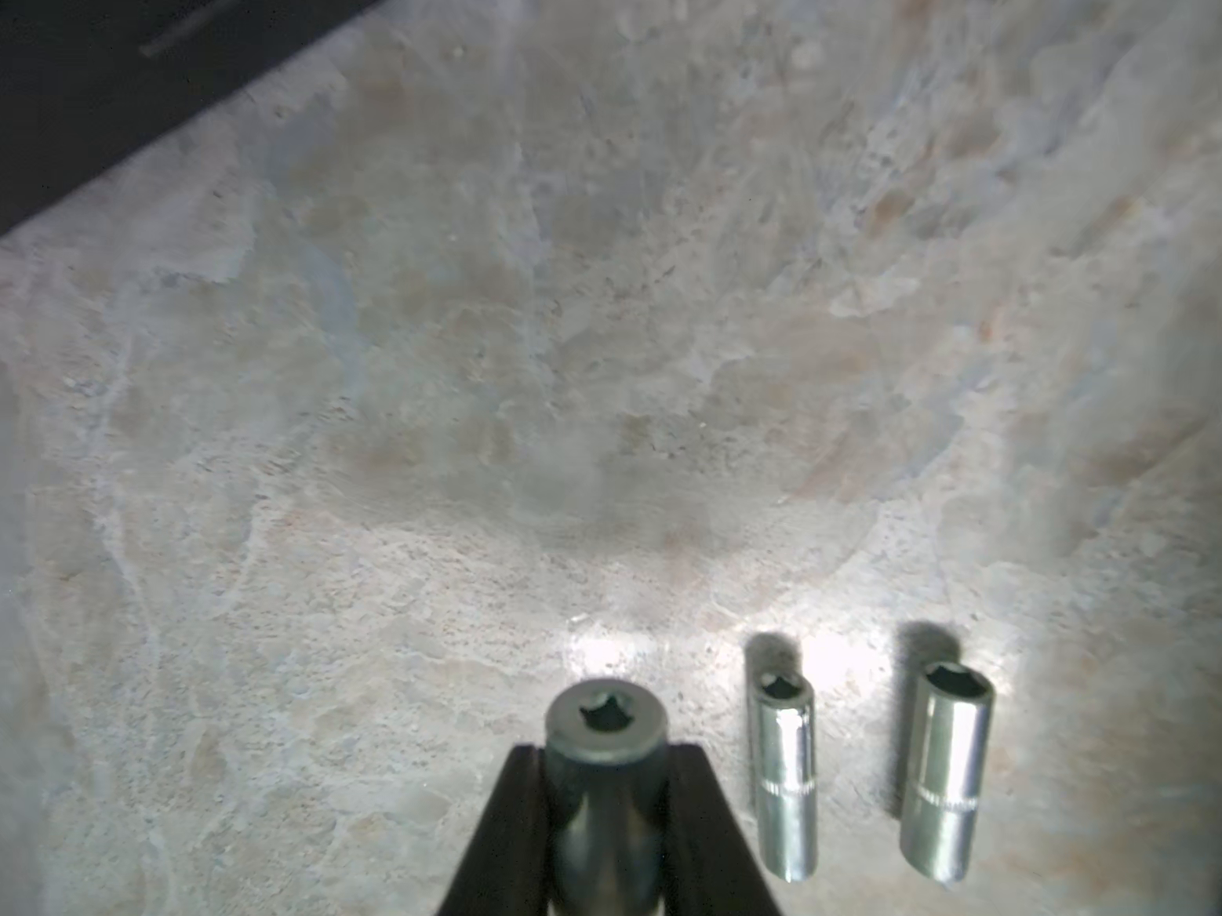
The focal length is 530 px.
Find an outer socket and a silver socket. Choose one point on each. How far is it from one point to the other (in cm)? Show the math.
Outer socket: pixel (607, 717), depth: about 7.8 cm
Silver socket: pixel (952, 702), depth: about 11.5 cm
Offset in the image plane: about 7.6 cm
Depth offset = 11.5 - 7.8 = 3.7 cm
Distance = sqrt(offset in the image plane^2 + depth offset^2) = sqrt(7.6^2 + 3.7^2) = 8.5 cm
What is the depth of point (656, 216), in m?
0.11
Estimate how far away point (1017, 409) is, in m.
0.11
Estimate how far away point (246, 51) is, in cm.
10.6
